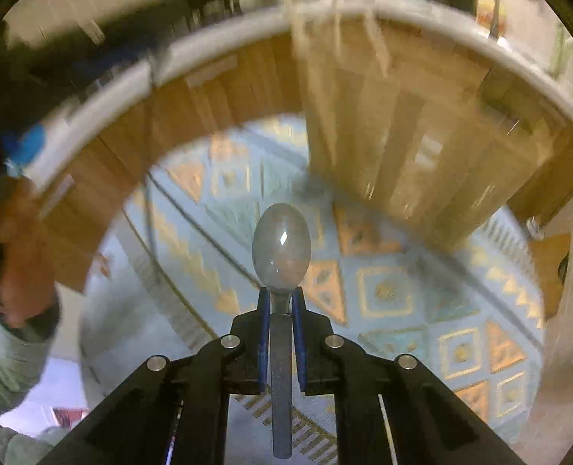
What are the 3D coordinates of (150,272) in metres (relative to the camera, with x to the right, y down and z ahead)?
(-0.158, 0.046, 0.243)

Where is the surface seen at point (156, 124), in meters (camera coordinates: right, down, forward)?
(-0.302, -0.257, 0.455)

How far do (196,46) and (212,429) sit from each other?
23.68 inches

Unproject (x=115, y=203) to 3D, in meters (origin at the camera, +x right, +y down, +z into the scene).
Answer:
(-0.434, -0.077, 0.491)

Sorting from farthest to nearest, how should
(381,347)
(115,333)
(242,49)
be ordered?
(242,49) → (115,333) → (381,347)

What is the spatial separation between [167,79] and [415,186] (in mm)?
519

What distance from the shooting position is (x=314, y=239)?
0.234 meters

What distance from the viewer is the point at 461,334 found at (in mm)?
168

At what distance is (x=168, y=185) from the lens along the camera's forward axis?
300 millimetres

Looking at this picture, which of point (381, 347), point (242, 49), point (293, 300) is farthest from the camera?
point (242, 49)

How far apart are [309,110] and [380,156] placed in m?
0.072

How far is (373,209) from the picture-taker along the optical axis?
0.233 metres

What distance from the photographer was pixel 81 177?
37.7 centimetres

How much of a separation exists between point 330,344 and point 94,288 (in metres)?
0.333

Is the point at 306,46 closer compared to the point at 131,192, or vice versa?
the point at 306,46

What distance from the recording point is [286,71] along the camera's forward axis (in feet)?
2.001

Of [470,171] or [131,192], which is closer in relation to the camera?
[470,171]

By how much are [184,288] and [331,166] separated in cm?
19.7

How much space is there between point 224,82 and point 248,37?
141 millimetres

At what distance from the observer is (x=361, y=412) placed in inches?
1.89

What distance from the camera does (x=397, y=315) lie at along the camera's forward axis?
7.46 inches

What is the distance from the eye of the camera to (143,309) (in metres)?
0.224

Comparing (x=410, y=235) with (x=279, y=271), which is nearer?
(x=279, y=271)
